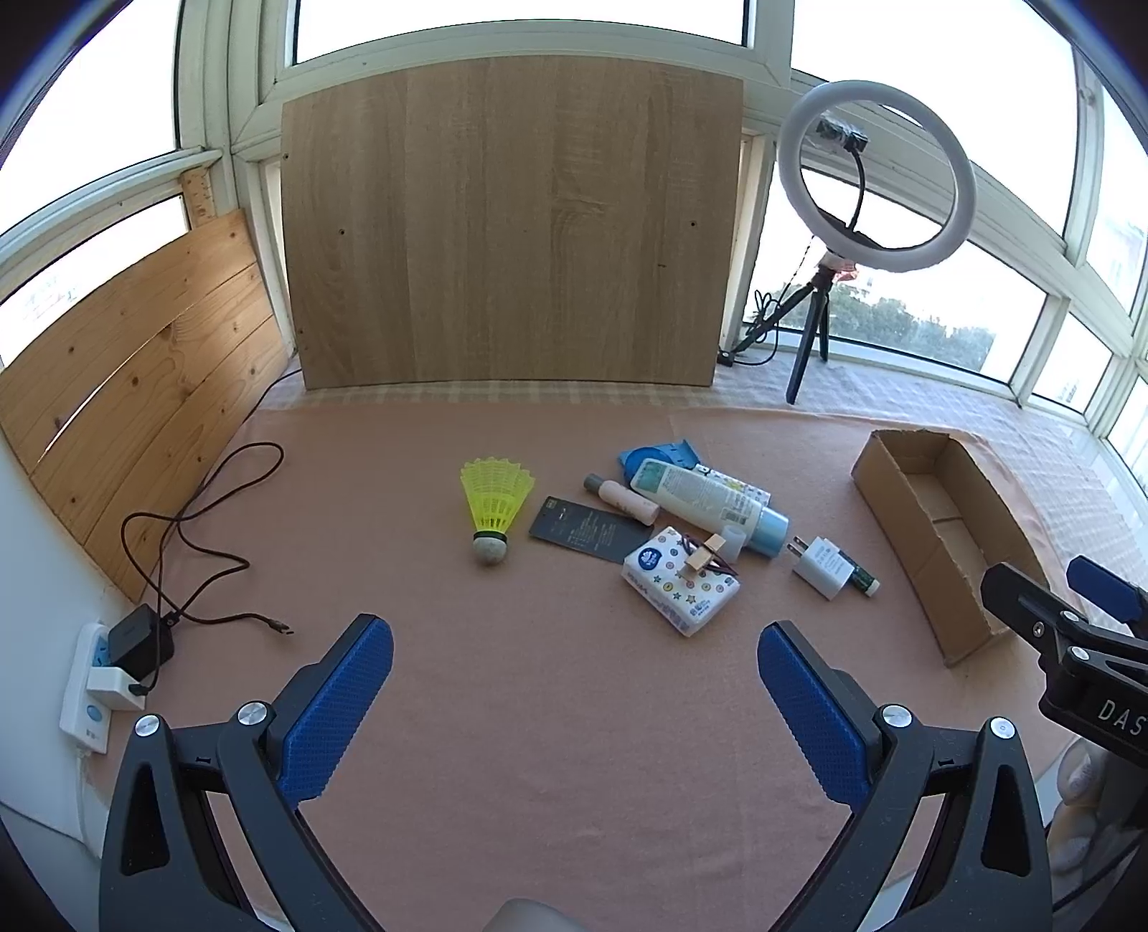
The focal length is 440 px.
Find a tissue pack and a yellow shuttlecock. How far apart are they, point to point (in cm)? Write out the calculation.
Tissue pack: pixel (679, 579), depth ≈ 31.2 cm
Yellow shuttlecock: pixel (493, 506), depth ≈ 34.8 cm
Difference across the image ≈ 15.0 cm
Depth difference = 34.8 - 31.2 = 3.6 cm
Straight-line distance = √(difference across the image² + depth difference²) = √(15.0² + 3.6²) = 15.4 cm
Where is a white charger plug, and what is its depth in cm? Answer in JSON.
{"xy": [826, 567], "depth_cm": 32.8}
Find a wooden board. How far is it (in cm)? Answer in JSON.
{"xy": [510, 223], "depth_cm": 42.7}
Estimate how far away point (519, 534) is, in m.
0.371
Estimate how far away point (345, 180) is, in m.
0.372
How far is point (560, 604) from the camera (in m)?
0.326
